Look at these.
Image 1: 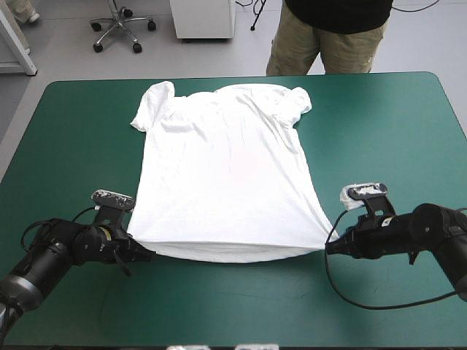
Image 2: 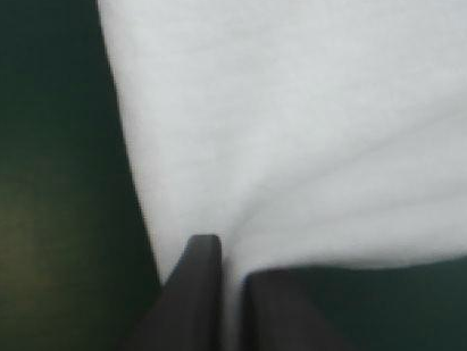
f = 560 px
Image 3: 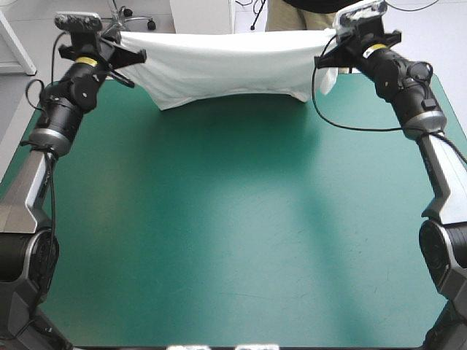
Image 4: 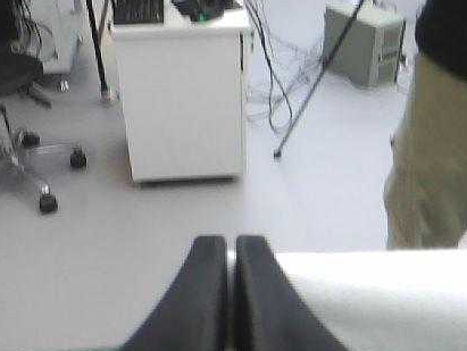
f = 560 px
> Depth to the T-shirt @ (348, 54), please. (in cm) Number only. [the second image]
15.9
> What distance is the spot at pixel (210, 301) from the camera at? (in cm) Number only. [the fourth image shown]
9.1
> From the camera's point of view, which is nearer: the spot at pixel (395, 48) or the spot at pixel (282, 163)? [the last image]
spot at pixel (282, 163)
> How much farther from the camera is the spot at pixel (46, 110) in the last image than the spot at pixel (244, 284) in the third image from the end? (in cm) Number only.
208.6
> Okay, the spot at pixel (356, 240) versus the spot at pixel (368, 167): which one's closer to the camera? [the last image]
spot at pixel (356, 240)
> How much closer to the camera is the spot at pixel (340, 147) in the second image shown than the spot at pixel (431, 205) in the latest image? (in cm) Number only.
68.1
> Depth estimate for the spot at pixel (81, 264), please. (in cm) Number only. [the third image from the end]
16.1
